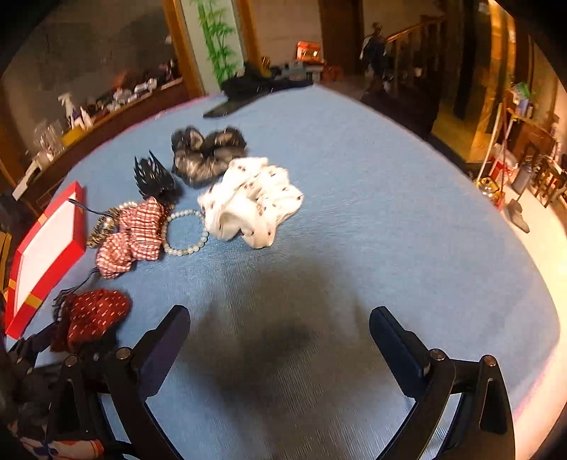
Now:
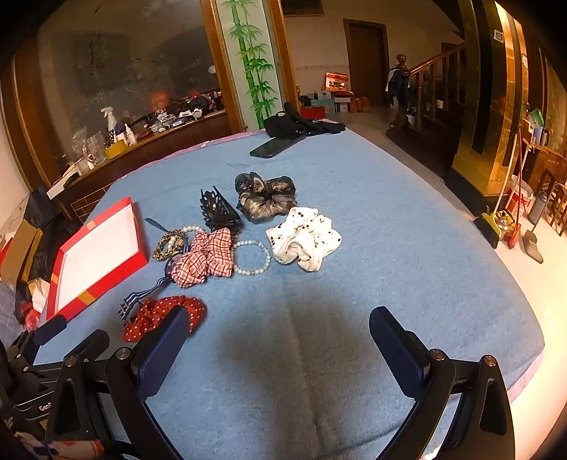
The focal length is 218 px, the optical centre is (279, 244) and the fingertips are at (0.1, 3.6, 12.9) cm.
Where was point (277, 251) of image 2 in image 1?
[209, 225]
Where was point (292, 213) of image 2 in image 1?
[231, 169]
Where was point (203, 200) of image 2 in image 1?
[138, 169]
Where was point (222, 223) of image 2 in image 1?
[151, 193]
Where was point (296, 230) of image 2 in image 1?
[235, 192]
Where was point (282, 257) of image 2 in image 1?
[216, 232]
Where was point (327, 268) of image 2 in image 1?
[284, 238]
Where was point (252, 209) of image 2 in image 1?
[189, 170]
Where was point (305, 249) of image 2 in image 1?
[246, 221]
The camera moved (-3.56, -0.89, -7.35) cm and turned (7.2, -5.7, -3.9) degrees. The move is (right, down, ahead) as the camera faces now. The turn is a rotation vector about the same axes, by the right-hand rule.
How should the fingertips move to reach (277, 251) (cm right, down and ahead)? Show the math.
Match in image 1: (209, 225)
Lens distortion: small
Corrected for the turn = (209, 225) rotated by (-7.2, 5.7, 3.9) degrees = (233, 249)
Shift in x = 233 - 277 = -44 px
Pixels from centre = 233 - 279 = -46 px
Depth = (focal length * move right - pixels from centre * move ahead) / shift = (218 * (-3.56) - (-46) * (-7.35)) / (-44) = (-776.08 - 338.1) / (-44) = -1114.18 / (-44) = 25.3 cm
Right of the camera = (x - centre x) * depth / focal length = (277 - 279) * 25.3 / 218 = -0.2 cm
Down from the camera = (y - centre y) * depth / focal length = (251 - 244) * 25.3 / 218 = 0.8 cm
Offset = (right, down, depth) - fingertips = (-0.2, 0.8, 25.3) - (0.1, 3.6, 12.9) = (-0.3, -2.8, 12.4) cm
Would the fingertips close on that exact spot? no
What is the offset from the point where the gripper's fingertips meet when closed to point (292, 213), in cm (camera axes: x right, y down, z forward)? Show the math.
Match in image 1: (231, 169)
Lens distortion: small
Corrected for the turn = (231, 169) rotated by (-7.2, 5.7, 3.9) degrees = (259, 197)
Shift in x = 259 - 292 = -33 px
Pixels from centre = 259 - 279 = -20 px
Depth = (focal length * move right - pixels from centre * move ahead) / shift = (218 * (-3.56) - (-20) * (-7.35)) / (-33) = (-776.08 - 147) / (-33) = -923.08 / (-33) = 28.0 cm
Right of the camera = (x - centre x) * depth / focal length = (292 - 279) * 28.0 / 218 = 1.7 cm
Down from the camera = (y - centre y) * depth / focal length = (213 - 244) * 28.0 / 218 = -4.0 cm
Offset = (right, down, depth) - fingertips = (1.7, -4.0, 28.0) - (0.1, 3.6, 12.9) = (1.6, -7.6, 15.1) cm
Would the fingertips close on that exact spot? no
